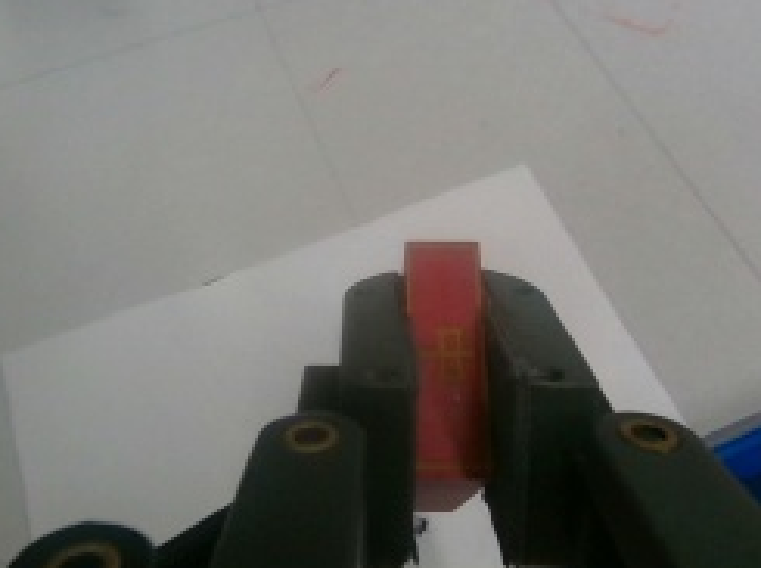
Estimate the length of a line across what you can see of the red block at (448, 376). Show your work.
Physical size: about 3.8 cm
Endpoints: (441, 244), (456, 508)
Apparent size = sqrt((456 - 441)^2 + (508 - 244)^2) = 264 px
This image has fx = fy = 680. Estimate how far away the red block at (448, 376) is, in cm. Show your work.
Distance = focal length * physical size / apparent size = 680 * 3.8 / 264 = 9.8 cm
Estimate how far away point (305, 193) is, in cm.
19.2
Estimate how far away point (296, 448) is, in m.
0.07
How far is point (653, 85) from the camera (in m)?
0.21
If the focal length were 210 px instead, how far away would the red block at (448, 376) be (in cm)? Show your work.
Distance = focal length * physical size / apparent size = 210 * 3.8 / 264 = 3.0 cm
